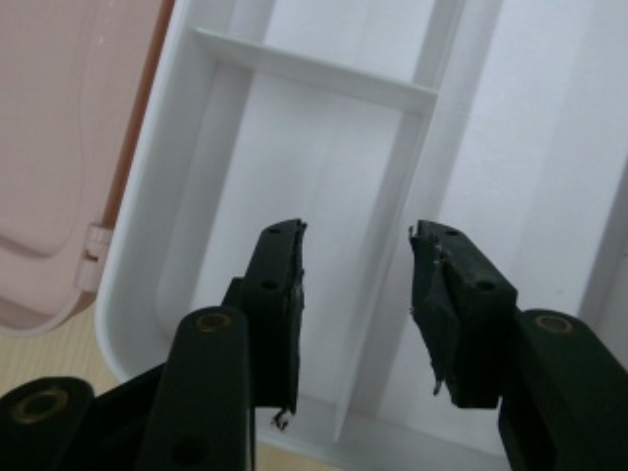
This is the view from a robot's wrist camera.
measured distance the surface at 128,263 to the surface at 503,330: 10.6 centimetres
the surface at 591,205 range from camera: 13.6 centimetres
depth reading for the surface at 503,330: 7.5 centimetres
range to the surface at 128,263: 13.0 centimetres
